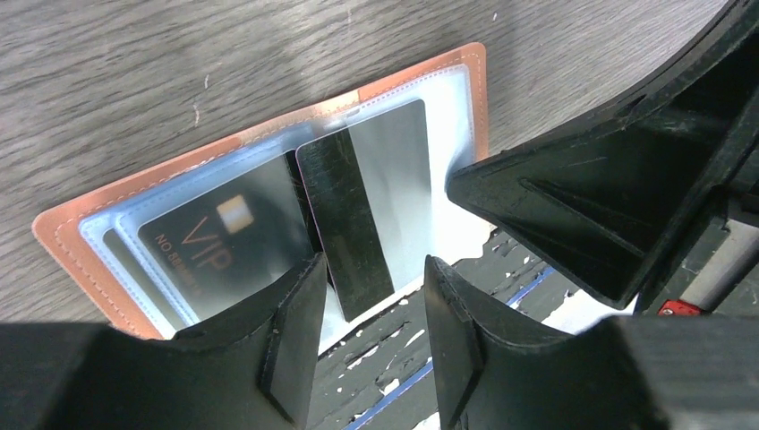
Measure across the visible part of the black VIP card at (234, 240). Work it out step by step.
Physical size ≈ 4.9 cm
Edge pixels: (168, 275), (300, 207)
Apparent size = √((300 - 168)² + (275 - 207)²) = 148 px
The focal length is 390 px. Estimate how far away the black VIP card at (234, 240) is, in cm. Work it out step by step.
Distance = focal length · physical size / apparent size = 390 · 4.9 / 148 = 12.9 cm
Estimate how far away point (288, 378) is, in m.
0.090
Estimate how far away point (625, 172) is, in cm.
11.9
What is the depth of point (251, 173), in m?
0.128
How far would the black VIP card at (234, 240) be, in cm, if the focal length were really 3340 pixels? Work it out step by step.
Distance = focal length · physical size / apparent size = 3340 · 4.9 / 148 = 110.6 cm
